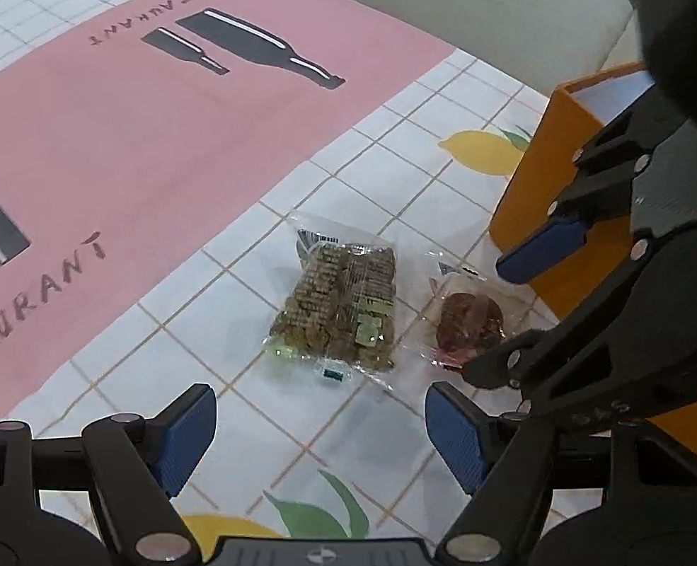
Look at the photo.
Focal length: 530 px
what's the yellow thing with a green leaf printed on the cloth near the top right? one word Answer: Lemon
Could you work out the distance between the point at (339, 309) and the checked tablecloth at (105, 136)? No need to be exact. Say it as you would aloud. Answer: Nine inches.
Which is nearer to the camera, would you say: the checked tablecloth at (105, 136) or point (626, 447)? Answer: Point (626, 447).
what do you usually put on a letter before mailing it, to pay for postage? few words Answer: A postage stamp
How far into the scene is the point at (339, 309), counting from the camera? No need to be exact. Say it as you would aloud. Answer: Ten inches.
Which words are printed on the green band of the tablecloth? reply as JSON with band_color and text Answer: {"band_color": "pink, not green", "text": "RESTAURANT, partly cut off"}
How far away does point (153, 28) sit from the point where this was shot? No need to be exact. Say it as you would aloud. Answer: Seventeen inches.
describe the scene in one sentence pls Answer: A gripper with blue-padded fingers is over a printed tablecloth with two clear snack-like packets on it, next to an orange box and another black gripper arm.
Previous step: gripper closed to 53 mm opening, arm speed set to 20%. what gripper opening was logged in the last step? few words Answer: 53 mm
